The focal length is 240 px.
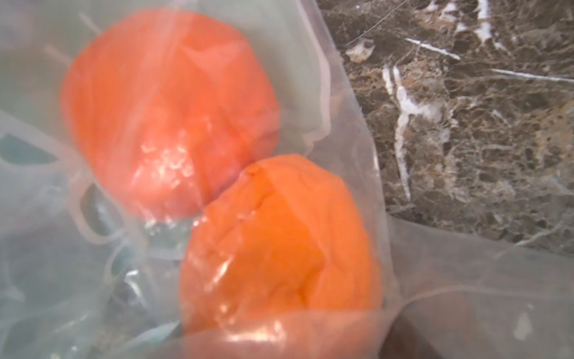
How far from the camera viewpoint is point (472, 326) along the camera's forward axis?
10.2 cm

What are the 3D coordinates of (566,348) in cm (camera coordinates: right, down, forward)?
(11.8, 6.7, 9.5)

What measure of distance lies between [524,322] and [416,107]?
0.104m

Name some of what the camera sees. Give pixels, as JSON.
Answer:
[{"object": "oranges", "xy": [281, 240]}]

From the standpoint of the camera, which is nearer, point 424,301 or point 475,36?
point 424,301

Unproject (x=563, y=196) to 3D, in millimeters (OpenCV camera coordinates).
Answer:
(130, 8, 106)

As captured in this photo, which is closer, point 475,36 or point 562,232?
point 562,232

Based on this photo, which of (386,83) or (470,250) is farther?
(386,83)

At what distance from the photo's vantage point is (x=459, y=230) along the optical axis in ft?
0.362

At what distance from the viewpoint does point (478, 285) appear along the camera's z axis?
4.12 inches

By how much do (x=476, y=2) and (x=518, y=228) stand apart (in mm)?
119

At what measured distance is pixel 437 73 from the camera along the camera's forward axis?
4.99 inches

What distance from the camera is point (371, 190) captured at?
0.120 meters

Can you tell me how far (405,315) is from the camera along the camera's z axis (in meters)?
0.107

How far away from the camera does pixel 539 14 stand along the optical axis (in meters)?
0.124

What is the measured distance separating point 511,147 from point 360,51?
9.1cm

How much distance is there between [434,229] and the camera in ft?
0.368

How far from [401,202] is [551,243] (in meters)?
0.067
